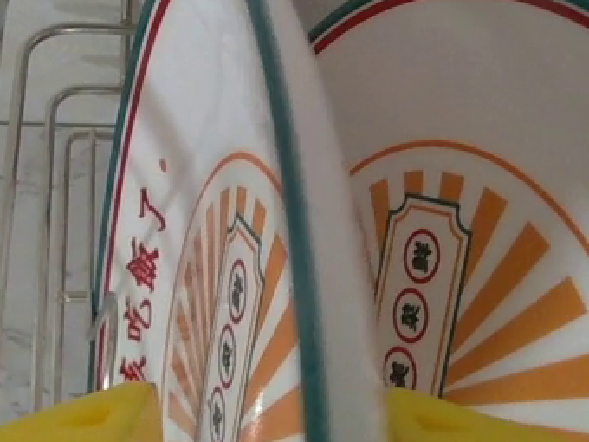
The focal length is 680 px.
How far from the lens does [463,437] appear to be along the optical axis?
0.078 m

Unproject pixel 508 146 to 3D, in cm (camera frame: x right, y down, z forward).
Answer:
(4.2, -1.5, 13.6)

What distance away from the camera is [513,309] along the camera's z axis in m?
0.137

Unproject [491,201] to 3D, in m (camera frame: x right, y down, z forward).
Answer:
(0.040, -0.004, 0.142)

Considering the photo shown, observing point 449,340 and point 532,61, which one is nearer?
point 532,61

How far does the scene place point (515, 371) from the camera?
0.135 m

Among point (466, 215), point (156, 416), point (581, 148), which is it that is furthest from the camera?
point (466, 215)

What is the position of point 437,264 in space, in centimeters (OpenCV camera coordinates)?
(3.2, 0.9, 15.5)

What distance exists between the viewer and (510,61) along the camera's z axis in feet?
0.423

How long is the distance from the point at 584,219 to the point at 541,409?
3.6 centimetres

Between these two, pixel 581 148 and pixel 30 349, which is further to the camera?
pixel 30 349

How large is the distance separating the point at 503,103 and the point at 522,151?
1.0 cm

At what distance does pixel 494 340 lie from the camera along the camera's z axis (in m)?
0.140

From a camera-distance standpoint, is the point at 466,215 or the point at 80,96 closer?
the point at 466,215

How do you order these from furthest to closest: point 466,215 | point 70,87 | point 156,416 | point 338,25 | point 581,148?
point 70,87
point 338,25
point 466,215
point 581,148
point 156,416

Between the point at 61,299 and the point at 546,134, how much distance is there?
0.615 ft

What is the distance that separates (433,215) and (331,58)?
49mm

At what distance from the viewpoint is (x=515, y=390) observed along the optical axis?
135 mm

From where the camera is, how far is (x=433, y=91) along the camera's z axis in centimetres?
15.0

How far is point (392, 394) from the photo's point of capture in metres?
0.090

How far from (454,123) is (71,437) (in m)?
0.103

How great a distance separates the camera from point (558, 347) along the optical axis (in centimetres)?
12.7
